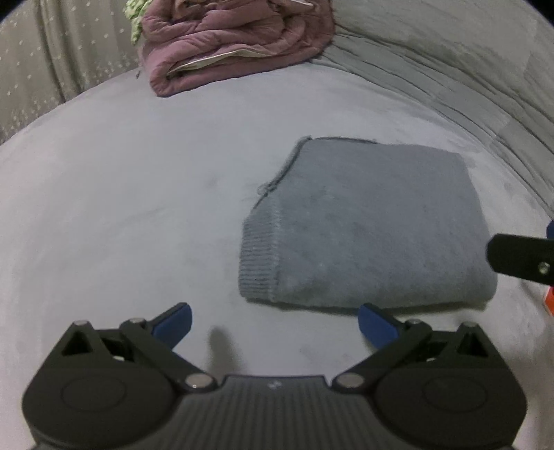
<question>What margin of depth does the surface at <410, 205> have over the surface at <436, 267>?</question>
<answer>0.022 m</answer>
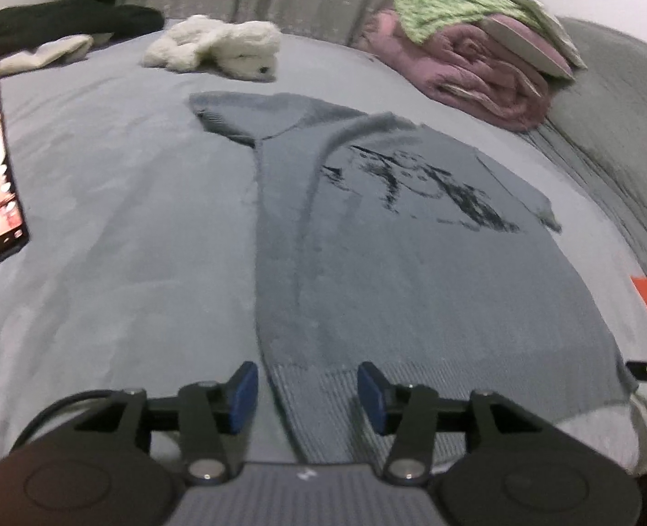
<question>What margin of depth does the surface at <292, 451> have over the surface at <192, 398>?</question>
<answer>0.053 m</answer>
